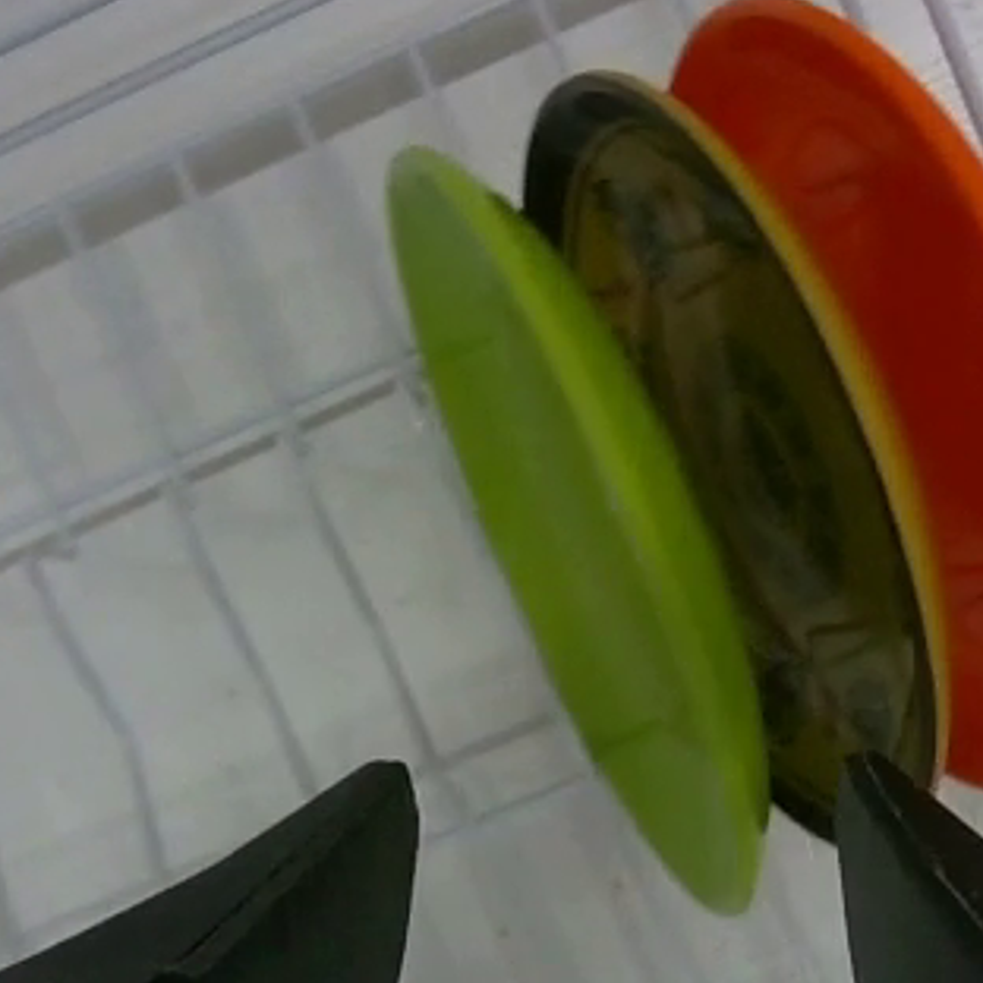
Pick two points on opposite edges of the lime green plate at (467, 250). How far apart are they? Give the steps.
True size ≈ 12.8 cm
Opposite edges: (426, 148), (755, 888)
Apparent size = √((755 − 426)² + (888 − 148)²) = 810 px
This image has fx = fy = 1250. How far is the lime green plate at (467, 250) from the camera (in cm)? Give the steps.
Distance = focal length × true size / apparent size = 1250 × 12.8 / 810 = 19.8 cm
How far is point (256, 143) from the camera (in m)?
0.297
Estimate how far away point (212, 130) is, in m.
0.295
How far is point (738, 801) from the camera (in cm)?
18.6
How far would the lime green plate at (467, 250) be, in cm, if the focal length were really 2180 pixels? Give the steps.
Distance = focal length × true size / apparent size = 2180 × 12.8 / 810 = 34.4 cm
